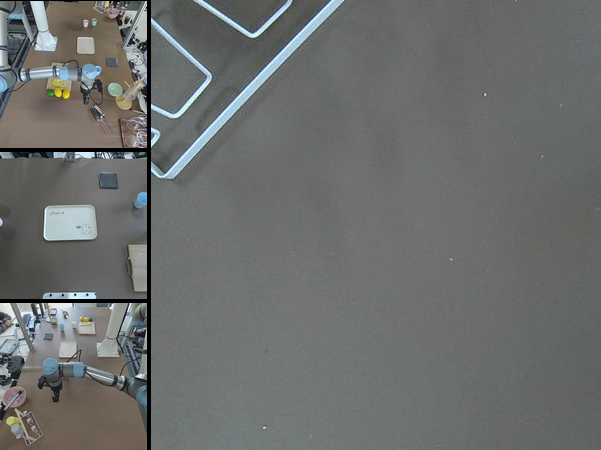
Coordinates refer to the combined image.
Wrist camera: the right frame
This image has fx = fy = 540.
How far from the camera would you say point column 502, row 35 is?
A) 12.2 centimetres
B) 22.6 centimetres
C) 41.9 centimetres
C)
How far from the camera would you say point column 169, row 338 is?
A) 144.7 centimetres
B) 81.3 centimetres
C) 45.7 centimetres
C)
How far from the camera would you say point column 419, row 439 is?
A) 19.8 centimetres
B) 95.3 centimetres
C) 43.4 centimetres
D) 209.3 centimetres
C)
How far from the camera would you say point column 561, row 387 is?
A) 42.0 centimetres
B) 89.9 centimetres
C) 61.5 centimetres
A)
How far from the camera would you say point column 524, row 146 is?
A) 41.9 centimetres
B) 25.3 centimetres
A)
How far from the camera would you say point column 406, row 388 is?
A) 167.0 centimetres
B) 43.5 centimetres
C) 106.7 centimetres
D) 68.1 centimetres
B)
